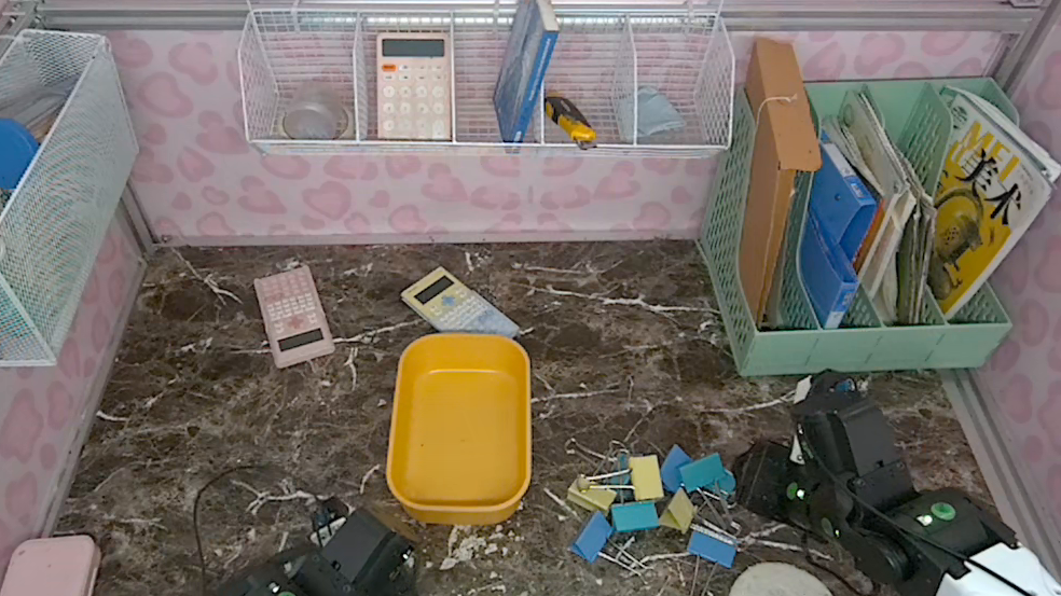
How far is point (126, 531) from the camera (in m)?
0.94
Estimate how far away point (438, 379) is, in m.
1.05
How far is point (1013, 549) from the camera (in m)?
0.54
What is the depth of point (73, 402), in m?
1.09
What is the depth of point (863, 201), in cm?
95.6
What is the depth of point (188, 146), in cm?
114.4
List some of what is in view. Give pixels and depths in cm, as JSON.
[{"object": "yellow binder clip top", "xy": [647, 474], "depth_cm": 94.6}, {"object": "clear cup in basket", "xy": [304, 122], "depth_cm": 98.0}, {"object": "green desk file organizer", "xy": [850, 226], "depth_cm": 97.5}, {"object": "blue book in basket", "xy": [527, 59], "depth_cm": 89.1}, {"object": "blue cup in basket", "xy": [646, 113], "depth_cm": 103.4}, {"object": "white orange calculator", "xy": [413, 93], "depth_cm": 96.3}]
